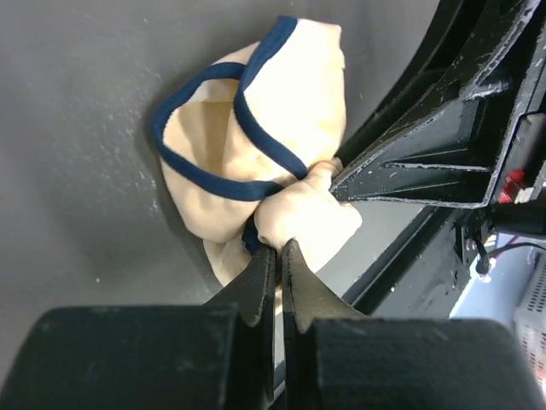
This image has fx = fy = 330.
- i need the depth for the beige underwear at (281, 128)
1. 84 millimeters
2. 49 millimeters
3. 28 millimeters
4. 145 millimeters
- 4
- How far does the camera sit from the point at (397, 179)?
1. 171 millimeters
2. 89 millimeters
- 1
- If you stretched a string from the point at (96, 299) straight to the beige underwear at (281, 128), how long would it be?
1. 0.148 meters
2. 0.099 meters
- 2
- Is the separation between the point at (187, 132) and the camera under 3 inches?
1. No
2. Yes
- 1
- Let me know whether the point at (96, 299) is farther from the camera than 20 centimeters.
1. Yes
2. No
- 2
